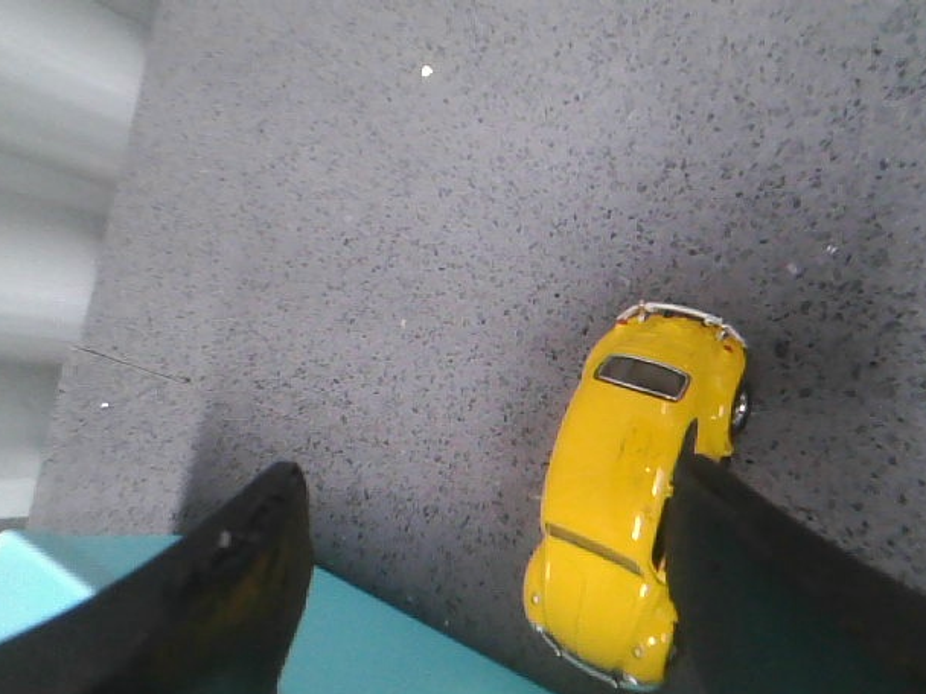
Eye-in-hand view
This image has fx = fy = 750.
**How far does the yellow beetle seen at <660, 391> sit from the gripper fingertips in cm? Round it. Tell me briefly.**
It's 10 cm.

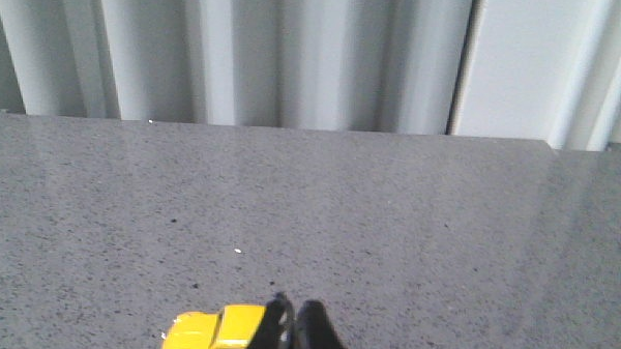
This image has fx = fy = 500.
**How far does the yellow beetle seen at <203, 346> sit from the gripper fingertips in cm? Round it. Tell me briefly.**
It's 21 cm.

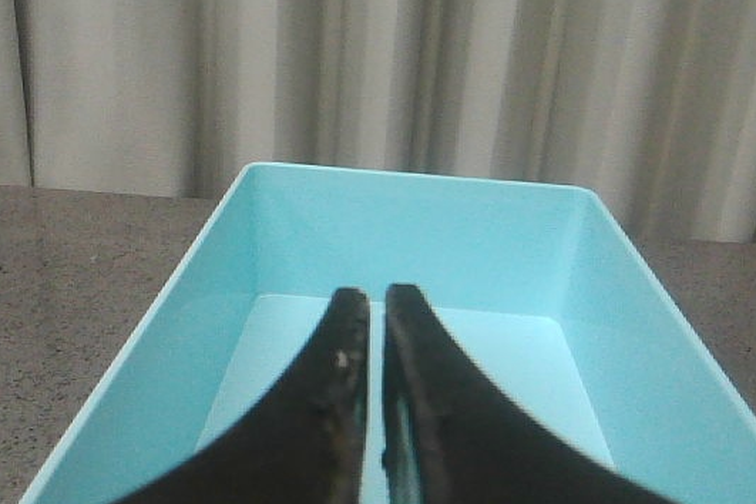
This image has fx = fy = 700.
**How far does the box seen at <531, 274> sit from the gripper fingertips in cm? Round it. Tell me briefly.**
It's 40 cm.

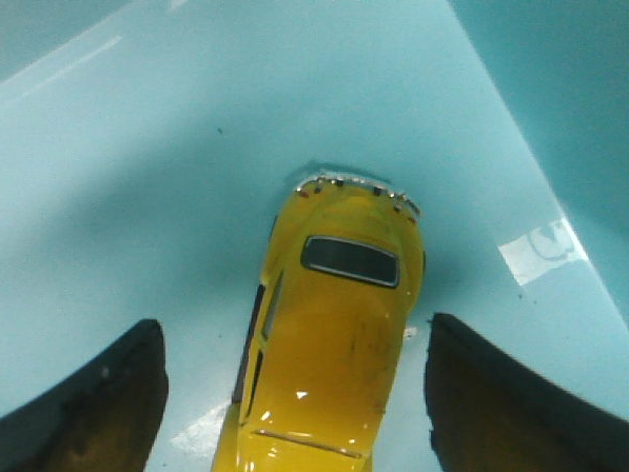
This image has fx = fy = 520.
**How far does the yellow beetle seen at <345, 263> sit from the gripper fingertips in cm? Round it. Tell me briefly.**
It's 3 cm.

